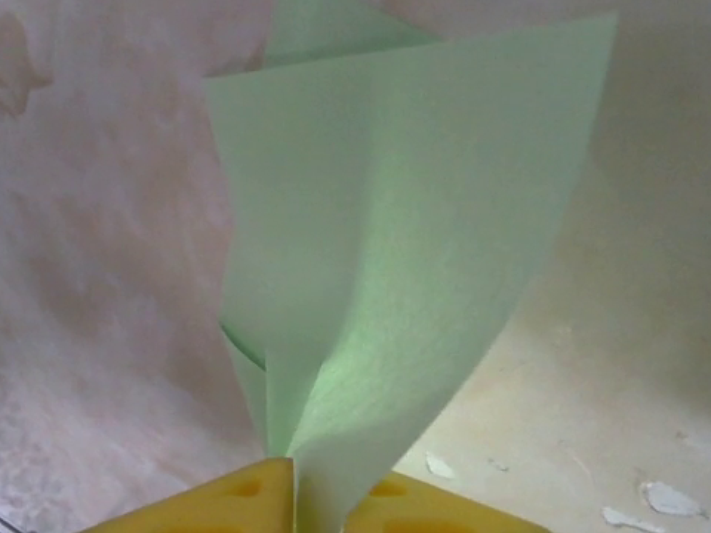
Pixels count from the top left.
How far is the sheet near [400, 202] from where the picture was taken? In inches, please. No need to be exact.
Answer: 4 inches
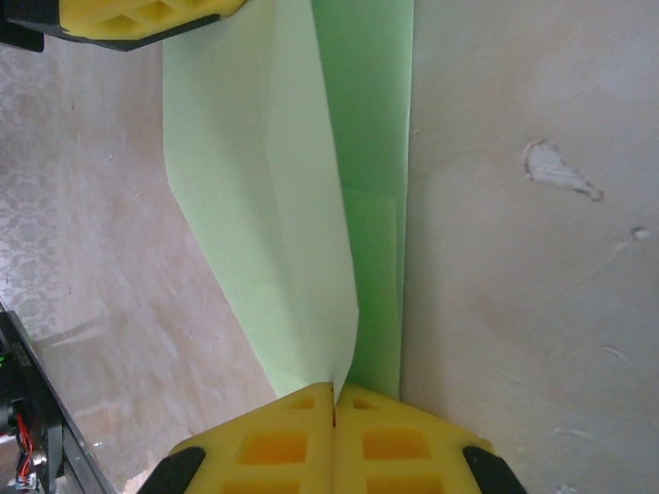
How far is pixel [34, 25] from where the picture was taken? In inches, please. No need to be exact.
Answer: 4 inches
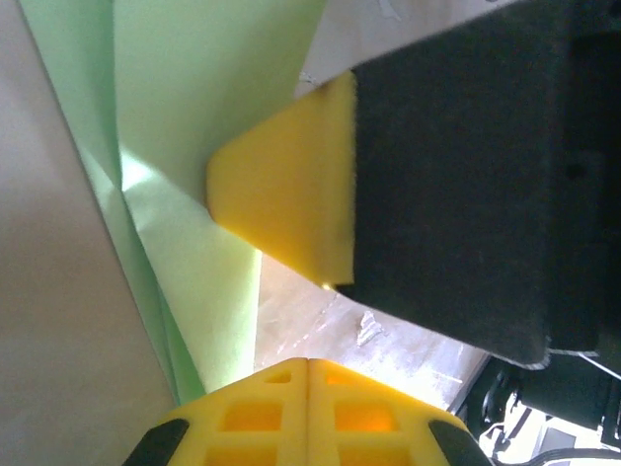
How far is the paper near [193, 86] from where the picture was taken? In inches, please. No need to be exact.
Answer: 3 inches
